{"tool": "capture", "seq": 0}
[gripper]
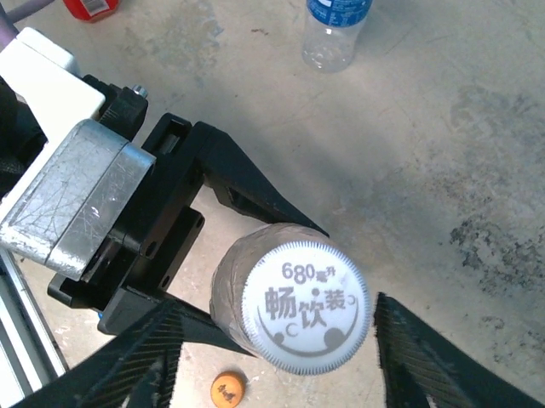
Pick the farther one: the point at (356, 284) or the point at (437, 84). The point at (437, 84)
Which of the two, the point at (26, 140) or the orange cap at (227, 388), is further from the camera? The orange cap at (227, 388)
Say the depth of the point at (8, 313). Approx. 330 mm
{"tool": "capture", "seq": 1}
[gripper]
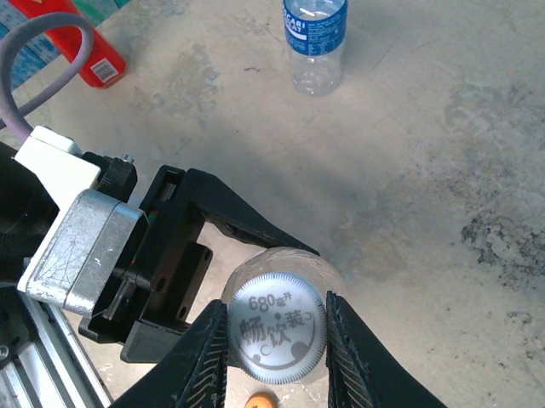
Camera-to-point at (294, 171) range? Approx. 392 mm
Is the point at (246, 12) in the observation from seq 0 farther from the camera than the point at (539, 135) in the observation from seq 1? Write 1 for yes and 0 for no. 1
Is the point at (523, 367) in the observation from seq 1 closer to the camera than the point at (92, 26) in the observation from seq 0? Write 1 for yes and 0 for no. 1
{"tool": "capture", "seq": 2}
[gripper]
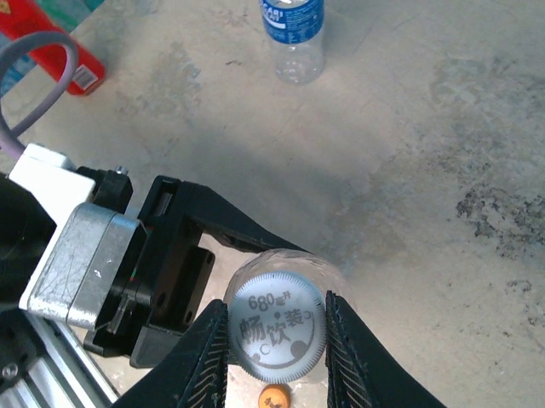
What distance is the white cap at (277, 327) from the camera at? Approx. 93 mm
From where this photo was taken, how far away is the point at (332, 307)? Approx. 84 mm
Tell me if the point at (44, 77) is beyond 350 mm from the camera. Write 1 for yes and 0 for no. 1
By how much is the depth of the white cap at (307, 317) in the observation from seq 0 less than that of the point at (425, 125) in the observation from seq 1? 308 mm
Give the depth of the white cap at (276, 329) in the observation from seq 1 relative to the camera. Approx. 92 mm
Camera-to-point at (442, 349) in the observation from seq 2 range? Approx. 310 mm
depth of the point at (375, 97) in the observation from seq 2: Approx. 394 mm
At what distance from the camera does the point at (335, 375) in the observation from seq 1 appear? Approx. 82 mm
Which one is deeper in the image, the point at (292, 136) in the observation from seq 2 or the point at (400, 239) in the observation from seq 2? The point at (292, 136) in the observation from seq 2
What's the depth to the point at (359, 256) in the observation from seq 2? Approx. 347 mm
